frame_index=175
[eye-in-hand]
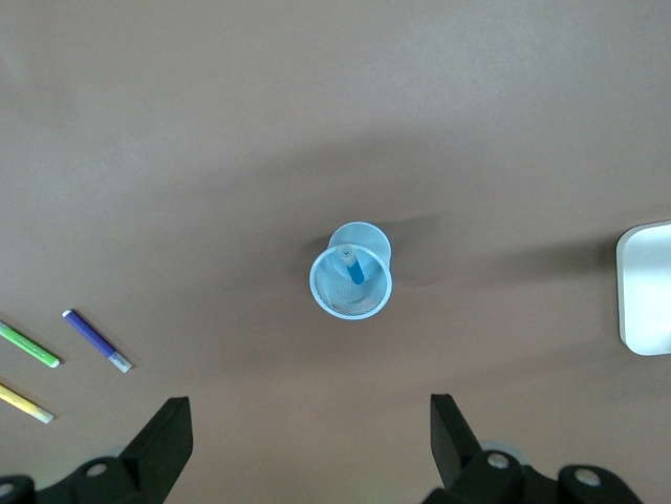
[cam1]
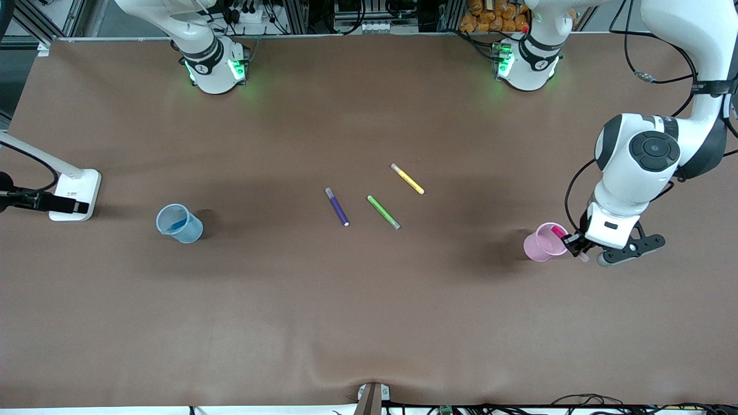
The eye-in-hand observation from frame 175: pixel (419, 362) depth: 57.1 cm
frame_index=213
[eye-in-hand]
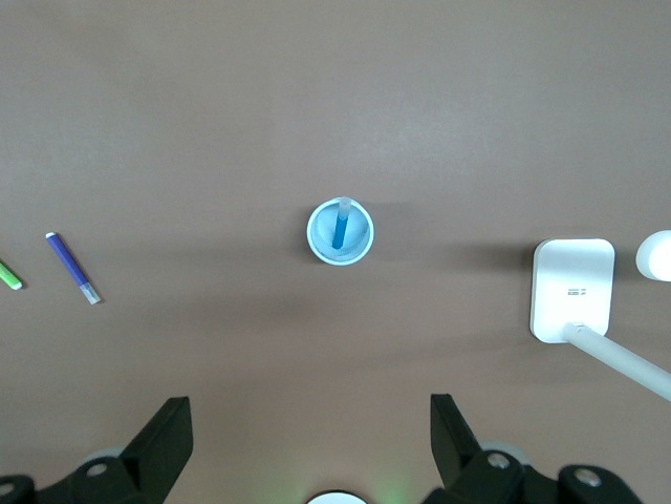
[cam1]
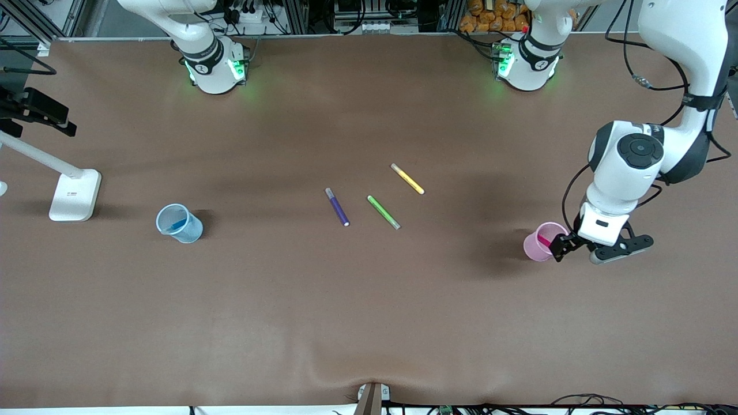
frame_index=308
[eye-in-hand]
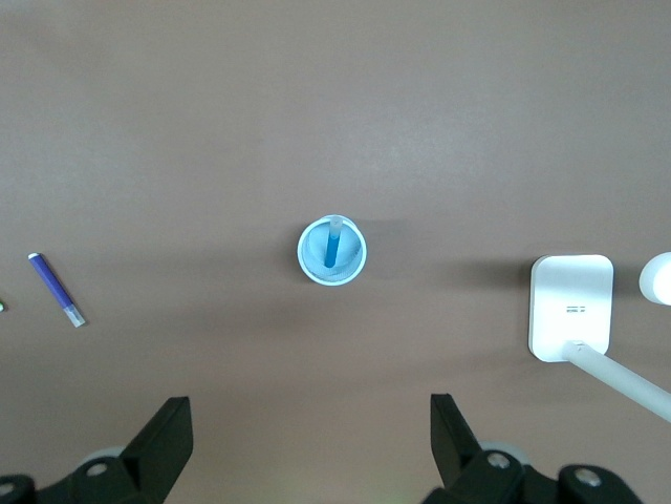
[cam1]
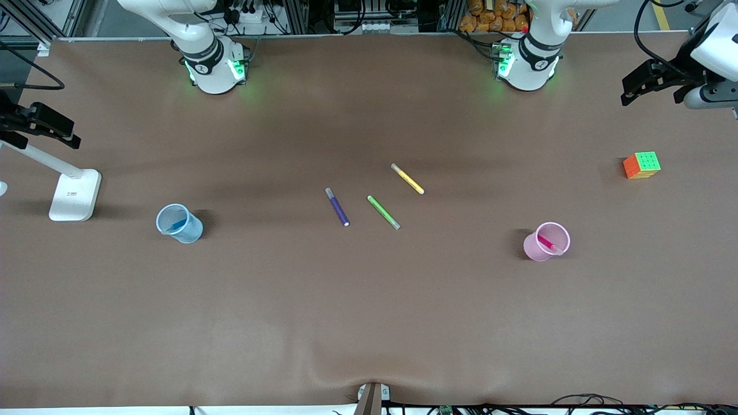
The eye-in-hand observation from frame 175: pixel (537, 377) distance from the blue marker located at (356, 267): 29.4 cm
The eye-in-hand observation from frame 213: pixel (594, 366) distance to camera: 66.9 cm
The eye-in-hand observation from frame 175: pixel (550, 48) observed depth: 42.0 cm
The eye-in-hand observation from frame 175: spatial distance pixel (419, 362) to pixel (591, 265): 25.2 cm
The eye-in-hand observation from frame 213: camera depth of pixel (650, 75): 58.9 cm
